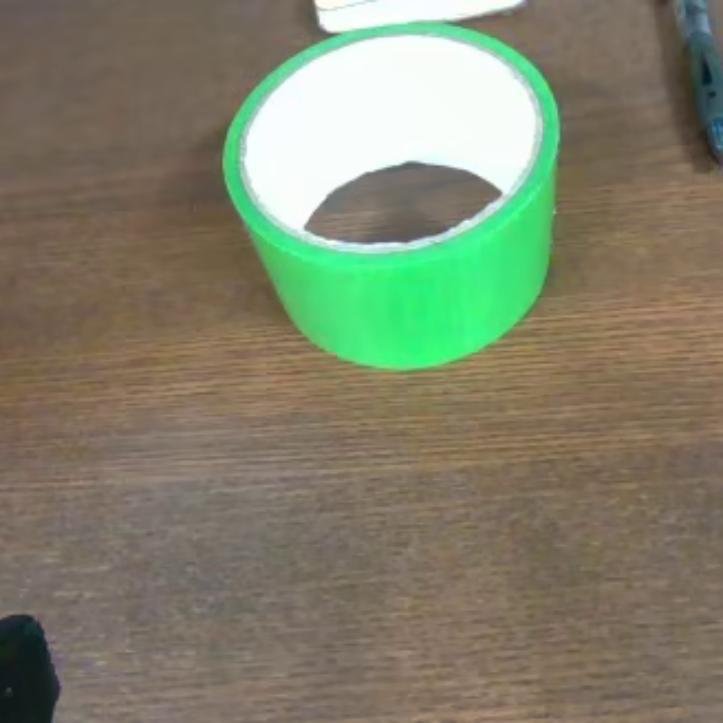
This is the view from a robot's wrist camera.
viewer distance to the green tape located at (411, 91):
221 millimeters
end effector centering move for the green tape:
1 millimeter to the right, 60 millimeters up
